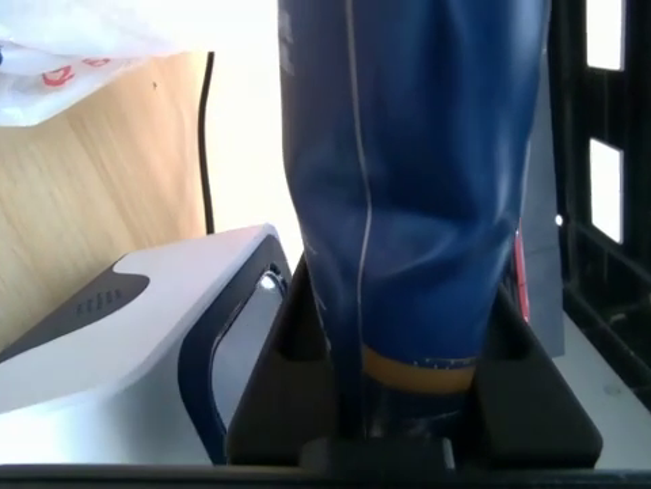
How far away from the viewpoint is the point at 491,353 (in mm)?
83

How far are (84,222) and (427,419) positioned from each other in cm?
16.6

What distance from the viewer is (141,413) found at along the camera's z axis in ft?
0.319

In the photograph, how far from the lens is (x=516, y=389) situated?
73mm

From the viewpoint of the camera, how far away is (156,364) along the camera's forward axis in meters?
0.101

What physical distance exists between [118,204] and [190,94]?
156 mm

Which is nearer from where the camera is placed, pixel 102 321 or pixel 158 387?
pixel 158 387

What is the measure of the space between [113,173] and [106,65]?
55 millimetres

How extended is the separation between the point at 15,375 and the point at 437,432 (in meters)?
0.096

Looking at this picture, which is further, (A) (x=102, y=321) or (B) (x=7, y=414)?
(A) (x=102, y=321)

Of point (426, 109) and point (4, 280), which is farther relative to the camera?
point (4, 280)

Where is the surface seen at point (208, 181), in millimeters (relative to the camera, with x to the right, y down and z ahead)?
(-79, -43, 309)

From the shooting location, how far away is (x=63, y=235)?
17.2 cm

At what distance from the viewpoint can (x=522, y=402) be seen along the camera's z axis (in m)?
0.071

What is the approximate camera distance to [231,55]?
432mm

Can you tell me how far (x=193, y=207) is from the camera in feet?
0.961

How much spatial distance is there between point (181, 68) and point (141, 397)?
0.962 feet

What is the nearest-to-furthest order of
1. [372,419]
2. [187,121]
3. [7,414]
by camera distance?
[372,419]
[7,414]
[187,121]

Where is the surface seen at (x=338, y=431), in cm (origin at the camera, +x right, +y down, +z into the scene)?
(0.2, 3.0, 7.1)

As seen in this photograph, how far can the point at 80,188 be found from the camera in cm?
18.9

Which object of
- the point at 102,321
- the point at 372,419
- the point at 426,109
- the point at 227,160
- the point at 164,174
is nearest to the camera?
the point at 426,109

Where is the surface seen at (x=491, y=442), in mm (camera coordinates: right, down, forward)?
(25, 30, 65)

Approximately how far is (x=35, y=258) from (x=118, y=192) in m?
0.066
